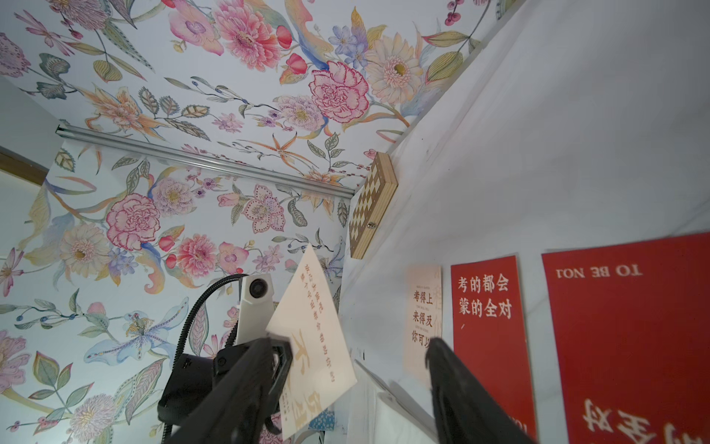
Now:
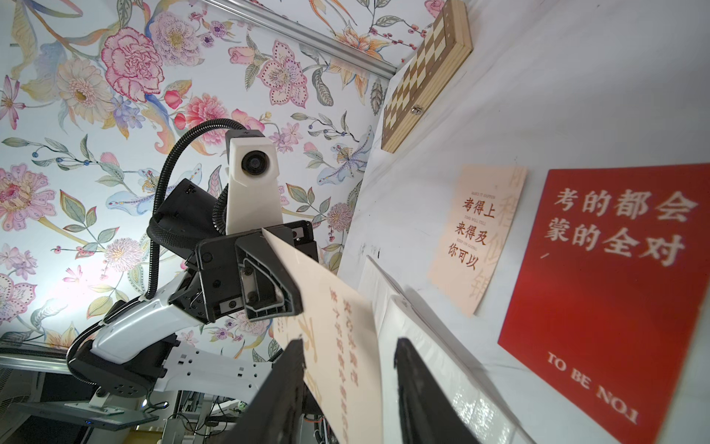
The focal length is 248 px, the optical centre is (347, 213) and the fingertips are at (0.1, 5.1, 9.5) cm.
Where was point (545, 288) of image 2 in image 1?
[468, 350]
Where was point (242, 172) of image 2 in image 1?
[250, 296]
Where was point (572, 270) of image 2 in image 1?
[477, 333]
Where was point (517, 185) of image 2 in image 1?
[439, 278]
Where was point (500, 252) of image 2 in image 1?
[441, 330]
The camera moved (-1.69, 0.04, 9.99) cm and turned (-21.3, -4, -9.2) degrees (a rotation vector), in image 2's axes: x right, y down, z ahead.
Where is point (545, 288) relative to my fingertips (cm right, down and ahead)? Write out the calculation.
Same point in image 1: (468, 350)
Lens distortion: small
Without the rotation = (468, 350) rotated by (21.3, 4, 9.2) degrees = (458, 265)
Shift in x = 458 − 545 = -87 px
Pixels from centre = 458 − 347 = 111 px
Depth = (focal length × move right − pixels from centre × move ahead) ÷ shift = (248 × (-1.69) − 111 × 9.99) ÷ (-87) = (-419.12 − 1108.89) ÷ (-87) = -1528.01 ÷ (-87) = 17.6 cm
Right of the camera ≈ 14.1 cm
Down from the camera ≈ 5.0 cm
From the fingertips = (right, down, depth) − fingertips = (14.1, 5.0, 17.6) − (0.1, 5.1, 9.5) = (14.0, -0.1, 8.1) cm
Would closing now pinch that exact spot? no
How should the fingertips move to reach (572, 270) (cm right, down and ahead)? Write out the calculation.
Same point in image 1: (477, 333)
Lens distortion: small
Without the rotation = (477, 333) rotated by (21.3, 4, 9.2) degrees = (471, 253)
Shift in x = 471 − 572 = -101 px
Pixels from centre = 471 − 347 = 124 px
Depth = (focal length × move right − pixels from centre × move ahead) ÷ shift = (248 × (-1.69) − 124 × 9.99) ÷ (-101) = (-419.12 − 1238.76) ÷ (-101) = -1657.88 ÷ (-101) = 16.4 cm
Right of the camera ≈ 14.9 cm
Down from the camera ≈ 3.6 cm
From the fingertips = (right, down, depth) − fingertips = (14.9, 3.6, 16.4) − (0.1, 5.1, 9.5) = (14.8, -1.5, 6.9) cm
Would closing now pinch that exact spot? no
